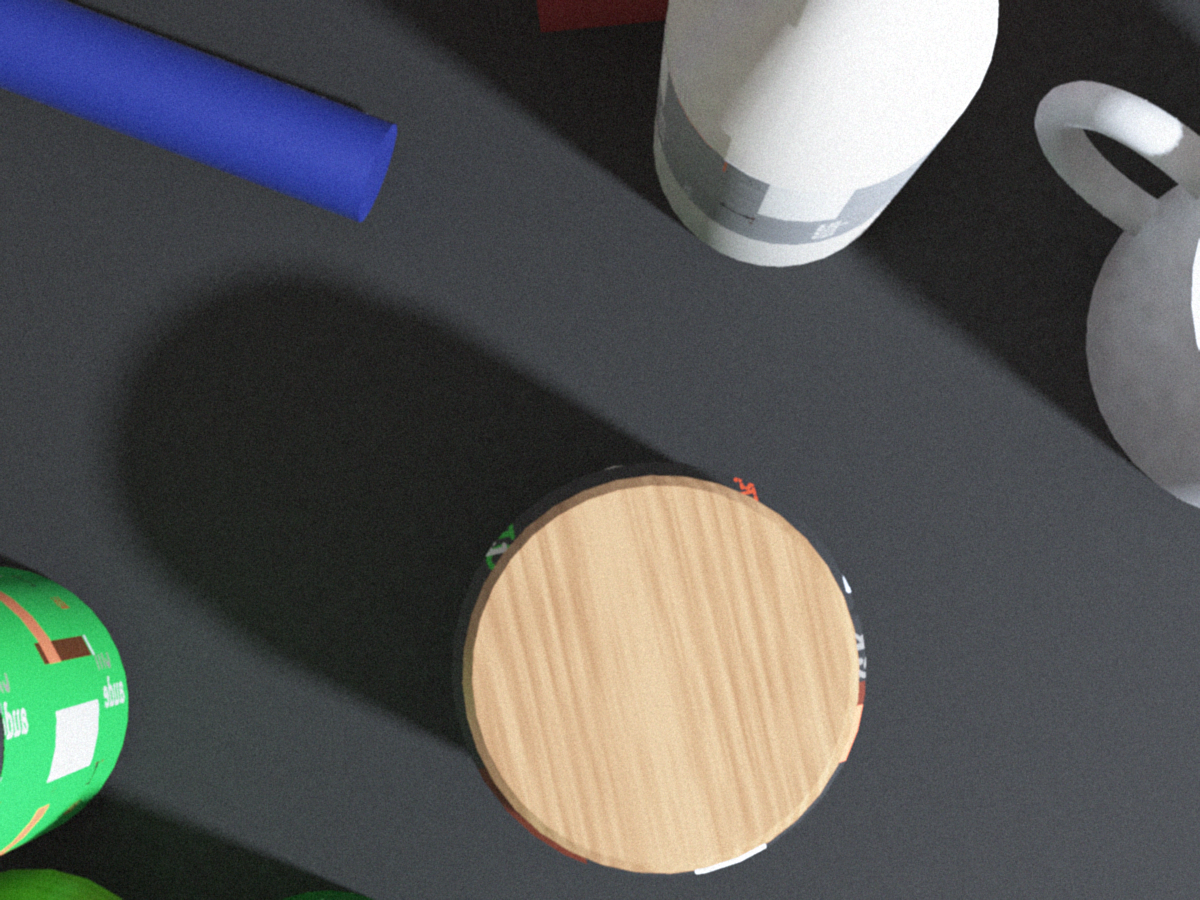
Tell me the distance between the mug @ [1139, 276] and the spot at pixel [1157, 273]. [inches]
Answer: The actual distance between the mug @ [1139, 276] and the spot at pixel [1157, 273] is close to 0.7 in.
For this image, determine the depth of the jar @ [658, 669]. [inches]
Answer: The estimated depth of the jar @ [658, 669] from the camera is 17.4 in.
Estimate the distance from the camera to the mug @ [1139, 276]. [inches]
Answer: From the viewpoint of this photo, the mug @ [1139, 276] is 19.9 in away.
What's the depth of the spot at pixel [45, 797] in this frame? [inches]
Answer: The spot at pixel [45, 797] sits 18.9 in from the camera.
Need the closer of the spot at pixel [519, 576] and the spot at pixel [1133, 525] to the camera.
Answer: In this photo, of the spot at pixel [519, 576] and the spot at pixel [1133, 525], the one closer to the camera is the spot at pixel [519, 576].
Who is nearer to the camera, the spot at pixel [649, 19] or the spot at pixel [708, 862]?
Answer: Of the spot at pixel [708, 862] and the spot at pixel [649, 19], the one nearer the lens is the spot at pixel [708, 862].
